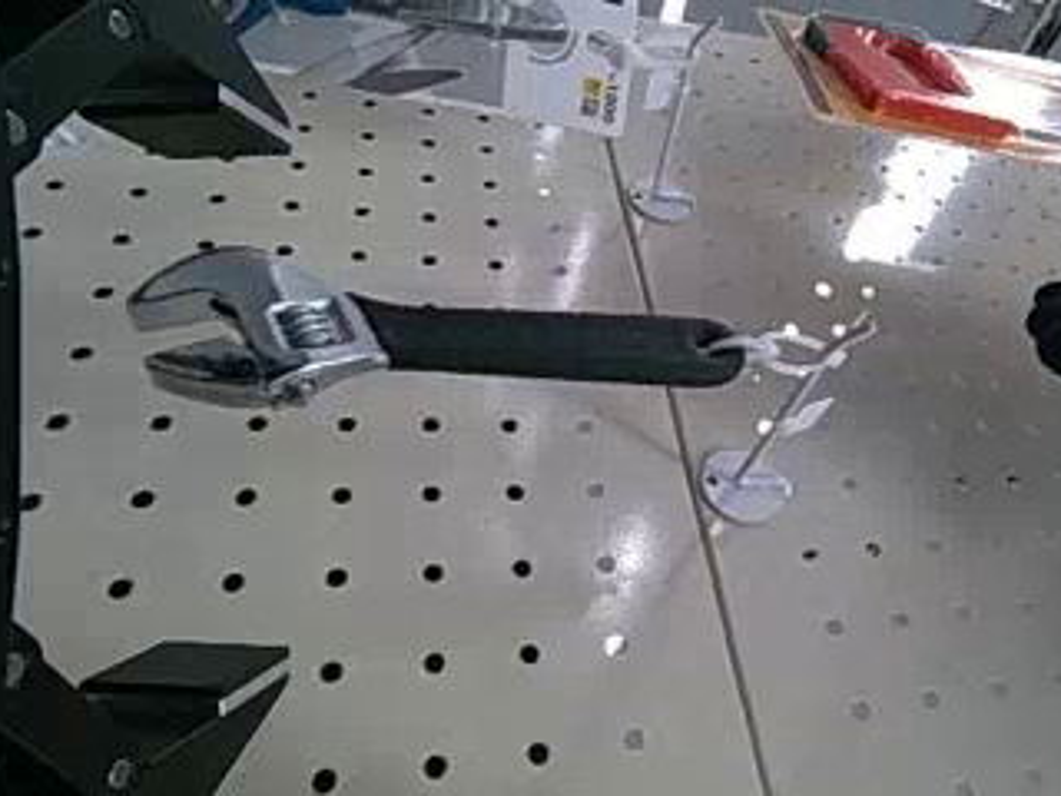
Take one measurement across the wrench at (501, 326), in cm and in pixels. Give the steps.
Real size ≈ 14.5 cm
Opposite edges: (134, 326), (724, 326)
Apparent size = 724 - 134 = 590 px
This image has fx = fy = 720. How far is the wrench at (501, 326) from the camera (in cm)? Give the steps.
Distance from the camera = focal length × real size / apparent size = 720 × 14.5 / 590 = 17.7 cm
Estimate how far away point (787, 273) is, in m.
0.375
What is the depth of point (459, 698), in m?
0.211
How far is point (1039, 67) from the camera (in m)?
0.415
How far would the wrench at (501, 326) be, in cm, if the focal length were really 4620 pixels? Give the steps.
Distance from the camera = focal length × real size / apparent size = 4620 × 14.5 / 590 = 113.5 cm
